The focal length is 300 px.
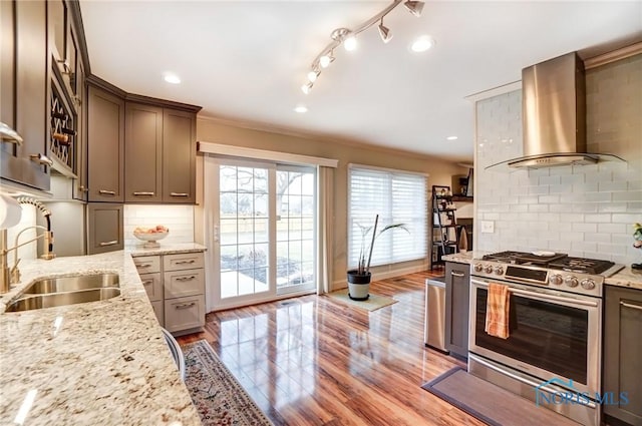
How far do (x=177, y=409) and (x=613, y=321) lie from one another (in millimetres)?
2338

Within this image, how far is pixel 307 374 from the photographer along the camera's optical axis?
2404 mm

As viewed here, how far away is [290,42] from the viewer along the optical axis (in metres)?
2.07

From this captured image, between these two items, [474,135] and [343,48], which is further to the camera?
[474,135]

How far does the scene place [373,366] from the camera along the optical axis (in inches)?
100

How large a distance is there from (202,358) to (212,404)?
686 millimetres

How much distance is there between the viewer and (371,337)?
312 cm

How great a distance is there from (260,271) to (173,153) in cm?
189

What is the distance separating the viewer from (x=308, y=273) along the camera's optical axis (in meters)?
4.76

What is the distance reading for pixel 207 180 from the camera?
3.71 m

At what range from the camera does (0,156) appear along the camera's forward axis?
0.72 m

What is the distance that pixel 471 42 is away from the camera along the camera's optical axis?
6.73 ft

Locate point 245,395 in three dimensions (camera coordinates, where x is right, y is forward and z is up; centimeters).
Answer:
(-53, 212, -128)

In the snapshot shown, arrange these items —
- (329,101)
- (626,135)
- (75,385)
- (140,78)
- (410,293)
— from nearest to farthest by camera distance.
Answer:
(75,385) < (626,135) < (140,78) < (329,101) < (410,293)

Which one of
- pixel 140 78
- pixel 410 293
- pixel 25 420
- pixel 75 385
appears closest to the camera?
pixel 25 420

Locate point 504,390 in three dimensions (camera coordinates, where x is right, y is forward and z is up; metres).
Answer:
(1.33, 2.19, -1.29)

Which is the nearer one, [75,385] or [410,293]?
[75,385]

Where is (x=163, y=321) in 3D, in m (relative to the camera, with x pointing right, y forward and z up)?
(-1.57, 3.01, -1.08)

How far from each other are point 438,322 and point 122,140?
138 inches

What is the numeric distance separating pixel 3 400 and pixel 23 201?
1.64 metres

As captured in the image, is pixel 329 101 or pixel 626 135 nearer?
pixel 626 135

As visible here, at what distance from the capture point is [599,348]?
181 centimetres

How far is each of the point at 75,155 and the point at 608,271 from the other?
12.2 ft
